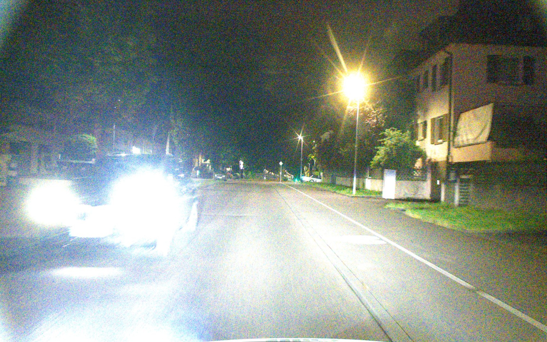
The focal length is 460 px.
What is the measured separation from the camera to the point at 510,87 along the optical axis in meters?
23.7

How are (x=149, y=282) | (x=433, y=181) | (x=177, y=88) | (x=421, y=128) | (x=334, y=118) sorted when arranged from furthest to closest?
1. (x=334, y=118)
2. (x=177, y=88)
3. (x=421, y=128)
4. (x=433, y=181)
5. (x=149, y=282)

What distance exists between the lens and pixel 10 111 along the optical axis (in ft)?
61.4

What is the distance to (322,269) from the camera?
7.10 meters

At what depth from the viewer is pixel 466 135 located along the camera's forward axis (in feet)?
72.7

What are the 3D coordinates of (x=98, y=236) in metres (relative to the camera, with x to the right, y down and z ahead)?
(-2.82, 1.02, 7.22)

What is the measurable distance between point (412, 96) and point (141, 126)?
2055 inches

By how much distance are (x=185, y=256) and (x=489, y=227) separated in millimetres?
7909

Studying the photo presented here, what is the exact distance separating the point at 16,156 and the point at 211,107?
33.7 m

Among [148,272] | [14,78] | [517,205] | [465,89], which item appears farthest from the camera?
[465,89]

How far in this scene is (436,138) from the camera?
2586 centimetres

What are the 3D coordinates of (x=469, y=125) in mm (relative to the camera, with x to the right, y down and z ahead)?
(9176, -1932, 21989)

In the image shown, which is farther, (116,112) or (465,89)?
(465,89)

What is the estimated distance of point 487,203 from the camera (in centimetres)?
1568

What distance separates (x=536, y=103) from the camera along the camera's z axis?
23.5 meters

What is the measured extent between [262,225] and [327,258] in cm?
473

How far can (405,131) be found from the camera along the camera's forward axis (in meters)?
29.2

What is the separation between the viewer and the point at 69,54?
14.8 meters

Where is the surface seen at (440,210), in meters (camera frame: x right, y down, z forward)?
(5.53, 1.37, 15.71)

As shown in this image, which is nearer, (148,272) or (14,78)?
(148,272)

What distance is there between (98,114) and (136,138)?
5634 cm

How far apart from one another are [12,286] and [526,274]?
7148 millimetres

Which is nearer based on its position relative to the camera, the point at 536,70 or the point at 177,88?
the point at 536,70
